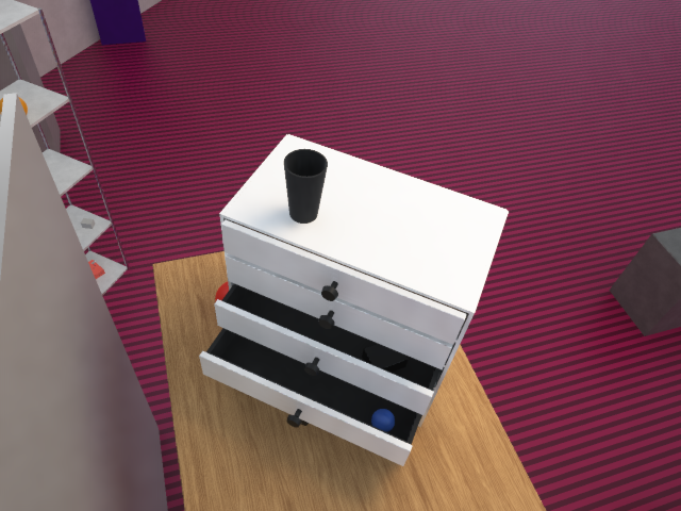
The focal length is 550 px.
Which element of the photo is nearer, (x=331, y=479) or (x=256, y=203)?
(x=256, y=203)

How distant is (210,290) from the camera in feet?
4.256

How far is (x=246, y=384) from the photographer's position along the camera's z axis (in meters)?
1.009

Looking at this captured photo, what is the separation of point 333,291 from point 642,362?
80.39 inches

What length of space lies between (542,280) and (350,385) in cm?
182.0

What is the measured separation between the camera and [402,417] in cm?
103.3

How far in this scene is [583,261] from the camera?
272.0 cm

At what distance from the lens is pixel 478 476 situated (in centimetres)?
106.4

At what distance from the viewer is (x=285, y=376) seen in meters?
1.069

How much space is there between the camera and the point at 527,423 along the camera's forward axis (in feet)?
7.015

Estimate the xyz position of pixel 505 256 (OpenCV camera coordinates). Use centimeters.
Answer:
(81.5, 0.3, 270.1)

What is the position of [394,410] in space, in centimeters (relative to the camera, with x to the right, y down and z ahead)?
(10.2, 29.4, 104.1)

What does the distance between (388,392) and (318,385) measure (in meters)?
0.171

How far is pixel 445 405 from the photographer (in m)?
1.155

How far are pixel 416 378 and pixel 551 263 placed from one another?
1.928 m

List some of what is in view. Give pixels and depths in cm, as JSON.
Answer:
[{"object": "box", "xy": [384, 358], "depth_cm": 98.5}, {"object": "cup", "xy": [304, 187], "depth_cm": 82.3}, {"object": "ball", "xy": [383, 419], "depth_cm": 98.3}]

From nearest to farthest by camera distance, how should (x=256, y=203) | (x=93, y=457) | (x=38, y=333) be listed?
1. (x=38, y=333)
2. (x=256, y=203)
3. (x=93, y=457)

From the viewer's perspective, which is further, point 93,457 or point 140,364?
point 140,364
